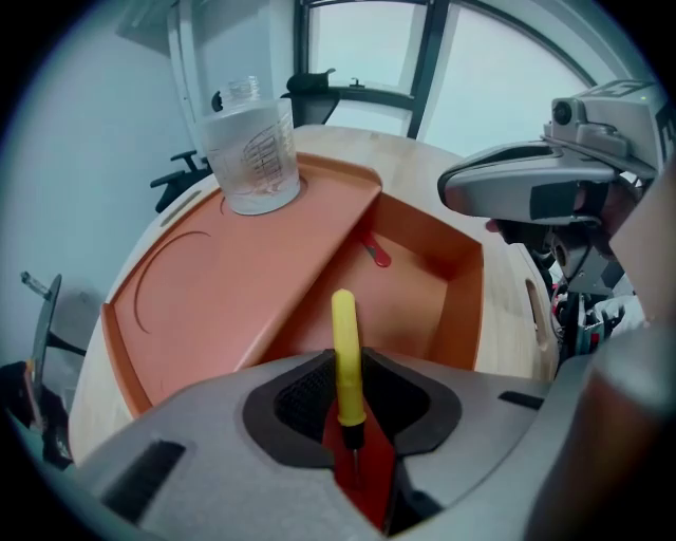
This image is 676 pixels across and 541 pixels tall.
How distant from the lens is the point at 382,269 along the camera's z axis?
0.545ft

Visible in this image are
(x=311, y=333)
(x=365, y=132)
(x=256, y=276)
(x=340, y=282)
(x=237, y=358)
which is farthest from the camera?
(x=365, y=132)

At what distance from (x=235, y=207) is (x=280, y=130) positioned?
0.217ft

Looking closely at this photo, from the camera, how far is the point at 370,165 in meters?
0.330

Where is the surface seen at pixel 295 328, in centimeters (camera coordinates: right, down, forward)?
(-4.0, 4.9, 12.8)

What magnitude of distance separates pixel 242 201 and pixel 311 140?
0.501 metres

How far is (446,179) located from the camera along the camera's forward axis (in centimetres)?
7.8

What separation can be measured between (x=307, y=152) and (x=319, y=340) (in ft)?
1.452

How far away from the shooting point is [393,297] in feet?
0.498

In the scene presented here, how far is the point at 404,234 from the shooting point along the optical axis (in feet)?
0.560

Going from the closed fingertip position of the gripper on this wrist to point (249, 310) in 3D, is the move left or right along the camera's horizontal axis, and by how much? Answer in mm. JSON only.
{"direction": "left", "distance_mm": 54}

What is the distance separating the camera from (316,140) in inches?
16.95

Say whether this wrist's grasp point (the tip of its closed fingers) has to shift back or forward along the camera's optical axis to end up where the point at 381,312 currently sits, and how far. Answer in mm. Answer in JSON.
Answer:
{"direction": "forward", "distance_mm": 34}

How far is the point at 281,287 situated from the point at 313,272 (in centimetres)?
1.9

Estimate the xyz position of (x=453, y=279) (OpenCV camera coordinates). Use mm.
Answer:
(122, 10, 154)

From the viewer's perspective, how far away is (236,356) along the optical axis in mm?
61

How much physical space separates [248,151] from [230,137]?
0.013 metres

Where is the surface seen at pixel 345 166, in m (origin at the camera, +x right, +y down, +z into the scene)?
(0.004, -0.104, 0.143)

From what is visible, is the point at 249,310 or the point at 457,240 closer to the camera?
the point at 249,310

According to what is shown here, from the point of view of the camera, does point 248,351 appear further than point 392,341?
No

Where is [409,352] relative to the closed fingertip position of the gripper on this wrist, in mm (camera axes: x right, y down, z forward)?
(51, 19, 17)

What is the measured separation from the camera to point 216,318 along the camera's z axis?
0.224 ft

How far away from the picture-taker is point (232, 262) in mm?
86

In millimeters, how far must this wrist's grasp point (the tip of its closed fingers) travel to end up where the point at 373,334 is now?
31

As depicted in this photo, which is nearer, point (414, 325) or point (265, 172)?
point (265, 172)

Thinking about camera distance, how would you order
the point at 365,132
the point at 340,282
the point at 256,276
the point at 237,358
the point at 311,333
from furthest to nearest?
the point at 365,132
the point at 340,282
the point at 311,333
the point at 256,276
the point at 237,358

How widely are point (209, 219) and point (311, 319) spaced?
4.76 inches
